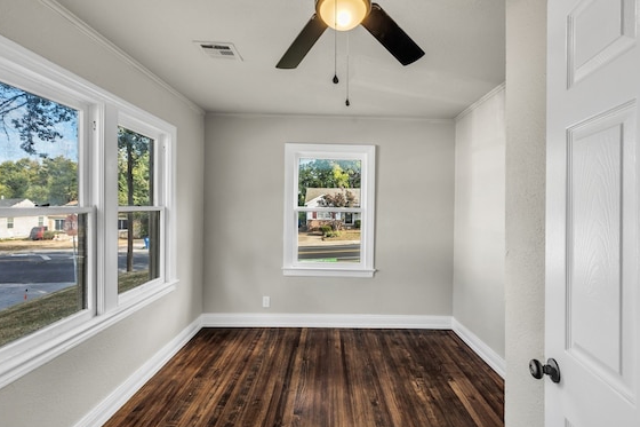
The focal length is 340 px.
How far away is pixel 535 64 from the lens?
124 centimetres

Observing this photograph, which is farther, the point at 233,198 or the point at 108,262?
the point at 233,198

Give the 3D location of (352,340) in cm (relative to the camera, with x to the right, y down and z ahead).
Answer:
(36, 137, 356)

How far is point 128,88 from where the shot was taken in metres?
2.60

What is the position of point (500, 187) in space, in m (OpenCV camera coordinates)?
(1.61, -0.23, 2.93)

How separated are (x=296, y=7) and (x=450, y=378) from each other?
2954 millimetres

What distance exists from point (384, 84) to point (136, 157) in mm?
2191

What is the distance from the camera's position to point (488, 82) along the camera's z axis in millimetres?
2851

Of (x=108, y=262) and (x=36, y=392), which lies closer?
(x=36, y=392)

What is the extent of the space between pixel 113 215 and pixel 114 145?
49cm

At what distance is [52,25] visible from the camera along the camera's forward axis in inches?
75.8

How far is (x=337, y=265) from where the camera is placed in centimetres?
403

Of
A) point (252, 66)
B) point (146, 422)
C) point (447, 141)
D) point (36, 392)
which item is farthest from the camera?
point (447, 141)

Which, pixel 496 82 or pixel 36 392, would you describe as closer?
pixel 36 392

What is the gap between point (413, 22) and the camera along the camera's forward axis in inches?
79.2

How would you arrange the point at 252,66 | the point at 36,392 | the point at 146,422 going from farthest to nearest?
the point at 252,66 > the point at 146,422 > the point at 36,392

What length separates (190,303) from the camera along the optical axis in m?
3.70

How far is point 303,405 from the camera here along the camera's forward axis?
2.37 m

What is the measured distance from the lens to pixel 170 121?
3246 millimetres

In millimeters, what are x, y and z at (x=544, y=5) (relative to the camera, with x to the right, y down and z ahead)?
(809, -746, 1197)

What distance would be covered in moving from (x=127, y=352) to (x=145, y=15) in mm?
2288

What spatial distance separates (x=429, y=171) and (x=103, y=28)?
3.25m

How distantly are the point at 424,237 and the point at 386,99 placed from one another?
1.66 metres
